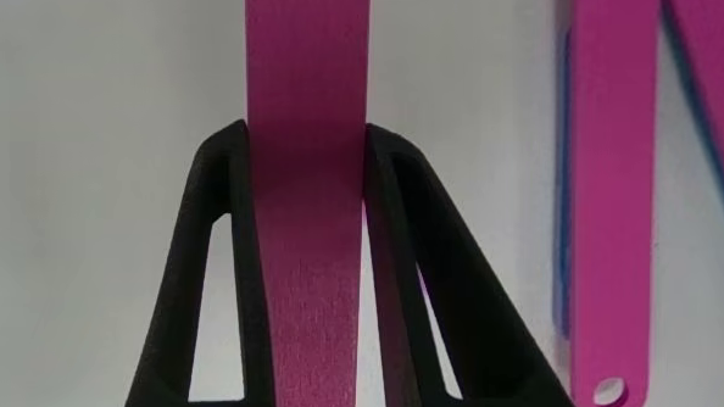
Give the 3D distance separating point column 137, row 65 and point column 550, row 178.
11.0 centimetres
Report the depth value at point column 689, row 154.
21.7 centimetres
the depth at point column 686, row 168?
21.8 centimetres
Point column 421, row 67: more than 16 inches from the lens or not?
No
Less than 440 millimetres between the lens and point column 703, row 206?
Yes
